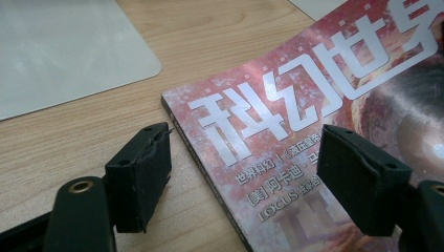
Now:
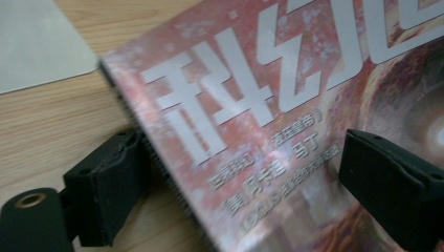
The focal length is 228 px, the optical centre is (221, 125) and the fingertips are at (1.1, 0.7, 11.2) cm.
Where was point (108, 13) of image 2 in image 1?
[169, 23]
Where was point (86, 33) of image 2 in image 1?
[151, 41]
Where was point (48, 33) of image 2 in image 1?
[122, 44]
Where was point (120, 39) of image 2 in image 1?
[179, 45]
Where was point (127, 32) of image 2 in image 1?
[184, 39]
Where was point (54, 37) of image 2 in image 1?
[126, 47]
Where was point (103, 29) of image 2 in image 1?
[165, 38]
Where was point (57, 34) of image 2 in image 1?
[128, 44]
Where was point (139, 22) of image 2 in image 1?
[195, 29]
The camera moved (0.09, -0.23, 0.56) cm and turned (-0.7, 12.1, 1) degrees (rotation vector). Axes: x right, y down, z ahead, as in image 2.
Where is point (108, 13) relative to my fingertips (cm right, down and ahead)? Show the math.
Same point in image 1: (169, 23)
Lens distortion: small
Corrected for the turn = (169, 23) rotated by (0.7, -12.1, -1) degrees = (112, 13)
Disparity in x = 112 - 108 = 4 px, too small to triangulate
Depth by eye ≈ 15.0 cm
Right of the camera = (x - centre x) × depth / focal length = (108 - 221) × 15.0 / 228 = -7.4 cm
Down from the camera = (y - centre y) × depth / focal length = (13 - 125) × 15.0 / 228 = -7.4 cm
From the fingertips = (right, down, depth) - fingertips = (-7.4, -7.4, 15.0) - (1.1, 0.7, 11.2) = (-8.5, -8.1, 3.8) cm
Would the fingertips close on that exact spot? no
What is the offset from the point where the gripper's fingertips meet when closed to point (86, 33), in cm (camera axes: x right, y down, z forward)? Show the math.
Same point in image 1: (151, 41)
Lens distortion: small
Corrected for the turn = (151, 41) rotated by (0.7, -12.1, -1) degrees = (92, 31)
Disparity in x = 92 - 86 = 6 px, too small to triangulate
Depth by eye ≈ 13.2 cm
Right of the camera = (x - centre x) × depth / focal length = (86 - 221) × 13.2 / 228 = -7.8 cm
Down from the camera = (y - centre y) × depth / focal length = (33 - 125) × 13.2 / 228 = -5.3 cm
From the fingertips = (right, down, depth) - fingertips = (-7.8, -5.3, 13.2) - (1.1, 0.7, 11.2) = (-8.9, -6.0, 2.0) cm
Would the fingertips close on that exact spot? no
